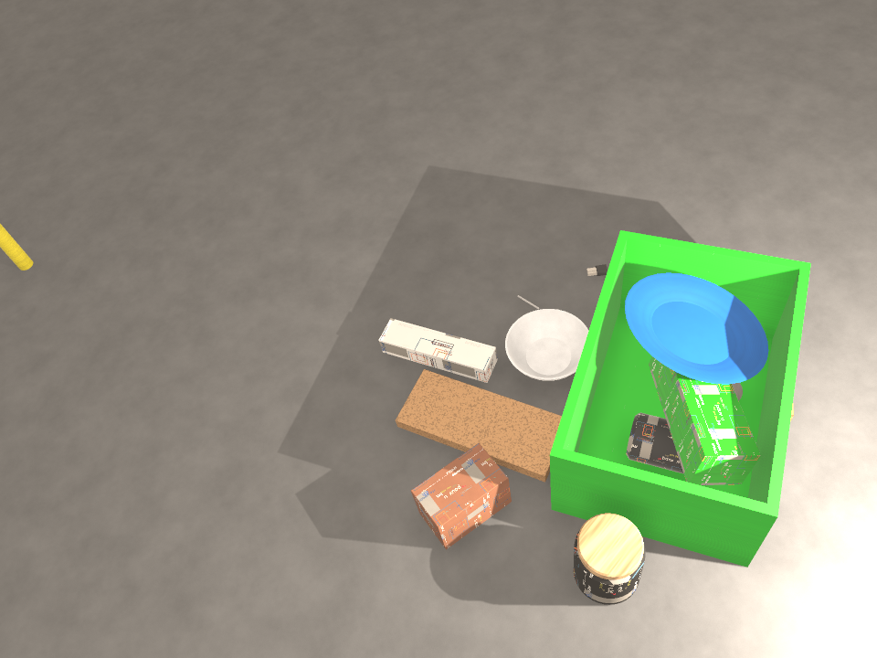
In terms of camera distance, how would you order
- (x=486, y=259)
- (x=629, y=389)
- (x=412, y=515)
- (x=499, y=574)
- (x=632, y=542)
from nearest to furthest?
(x=632, y=542), (x=499, y=574), (x=412, y=515), (x=629, y=389), (x=486, y=259)

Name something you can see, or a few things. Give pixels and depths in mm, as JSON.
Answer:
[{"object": "box", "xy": [462, 495], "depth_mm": 995}, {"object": "plate", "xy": [696, 328], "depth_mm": 1041}]

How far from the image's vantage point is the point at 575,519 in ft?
3.412

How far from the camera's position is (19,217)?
1573 mm

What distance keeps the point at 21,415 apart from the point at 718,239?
121.9 cm

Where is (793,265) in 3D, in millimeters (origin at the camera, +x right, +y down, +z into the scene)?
(486, -87, 1033)

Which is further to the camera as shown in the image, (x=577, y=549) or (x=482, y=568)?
(x=482, y=568)

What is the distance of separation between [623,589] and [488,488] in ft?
0.680

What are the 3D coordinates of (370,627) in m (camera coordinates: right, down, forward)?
(-0.089, 0.392, 0.992)

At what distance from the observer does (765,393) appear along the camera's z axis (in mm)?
1099

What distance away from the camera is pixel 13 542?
1.134 m

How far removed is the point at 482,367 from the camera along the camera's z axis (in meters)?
1.160

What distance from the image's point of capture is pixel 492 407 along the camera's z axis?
113.5cm

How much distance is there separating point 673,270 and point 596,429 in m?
0.261

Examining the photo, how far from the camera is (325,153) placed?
1563 mm

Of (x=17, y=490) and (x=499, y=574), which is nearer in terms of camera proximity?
(x=499, y=574)

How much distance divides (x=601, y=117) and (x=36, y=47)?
147.5 cm

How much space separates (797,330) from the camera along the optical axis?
97.2cm
